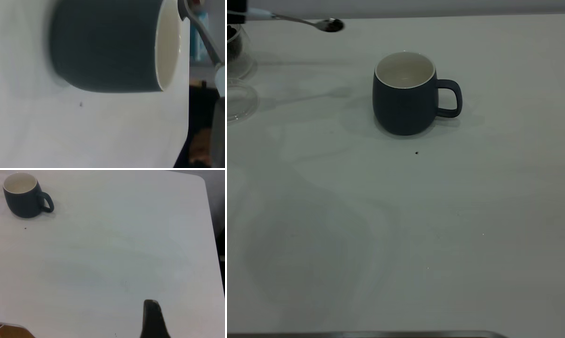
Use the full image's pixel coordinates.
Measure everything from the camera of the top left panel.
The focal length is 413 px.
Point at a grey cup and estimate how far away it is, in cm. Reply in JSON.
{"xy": [106, 36], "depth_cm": 31.4}
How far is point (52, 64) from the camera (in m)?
0.35
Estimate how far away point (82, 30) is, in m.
0.32
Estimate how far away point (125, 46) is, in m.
0.31
